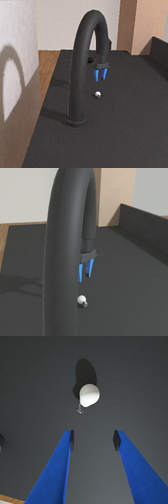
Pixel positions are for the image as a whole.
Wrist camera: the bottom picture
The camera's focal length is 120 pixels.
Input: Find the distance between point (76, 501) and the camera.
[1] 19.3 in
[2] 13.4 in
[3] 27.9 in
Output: [1] 19.3 in
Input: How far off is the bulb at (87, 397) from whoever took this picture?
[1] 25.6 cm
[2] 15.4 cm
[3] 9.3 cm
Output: [2] 15.4 cm
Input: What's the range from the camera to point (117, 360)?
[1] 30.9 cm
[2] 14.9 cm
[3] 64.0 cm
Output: [2] 14.9 cm
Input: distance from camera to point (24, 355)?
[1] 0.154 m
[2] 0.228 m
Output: [1] 0.154 m
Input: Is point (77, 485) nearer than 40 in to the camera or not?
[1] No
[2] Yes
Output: [2] Yes
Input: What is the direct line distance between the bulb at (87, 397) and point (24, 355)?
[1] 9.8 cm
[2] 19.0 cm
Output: [1] 9.8 cm
